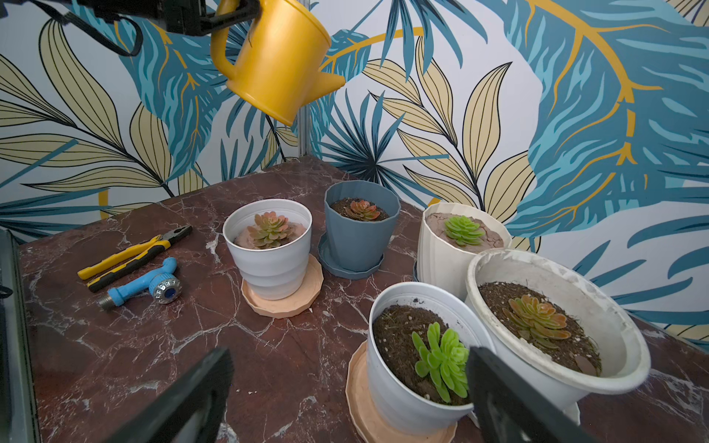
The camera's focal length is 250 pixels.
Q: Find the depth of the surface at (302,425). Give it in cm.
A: Approx. 28.6 centimeters.
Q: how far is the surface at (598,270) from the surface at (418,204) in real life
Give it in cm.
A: Approx. 39.2 centimeters.
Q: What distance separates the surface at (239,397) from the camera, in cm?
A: Approx. 30.2 centimeters.
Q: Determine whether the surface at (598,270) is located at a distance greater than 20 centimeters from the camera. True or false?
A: True.
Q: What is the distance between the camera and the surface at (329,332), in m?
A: Approx. 0.376 meters.
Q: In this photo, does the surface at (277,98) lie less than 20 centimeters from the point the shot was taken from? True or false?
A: False.
